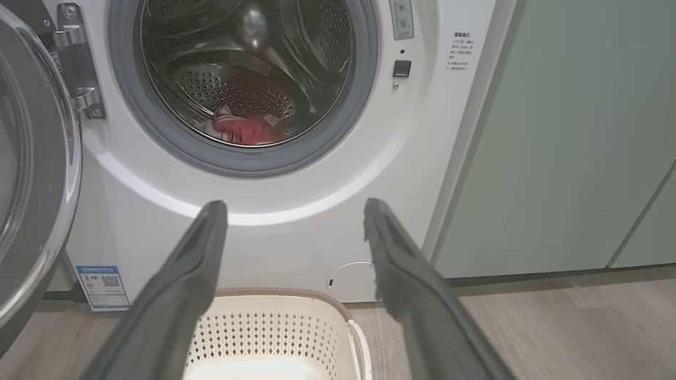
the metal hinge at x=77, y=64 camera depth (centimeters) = 37
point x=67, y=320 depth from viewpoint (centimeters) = 64
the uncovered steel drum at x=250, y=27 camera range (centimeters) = 41
